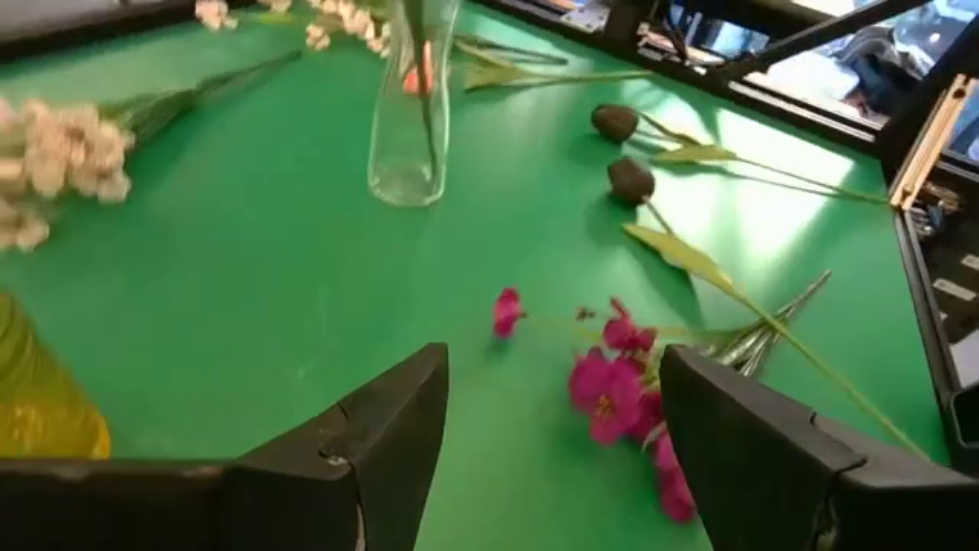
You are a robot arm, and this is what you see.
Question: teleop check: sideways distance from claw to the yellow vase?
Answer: Left: 0.171 m.

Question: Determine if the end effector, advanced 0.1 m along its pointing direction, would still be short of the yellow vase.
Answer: No.

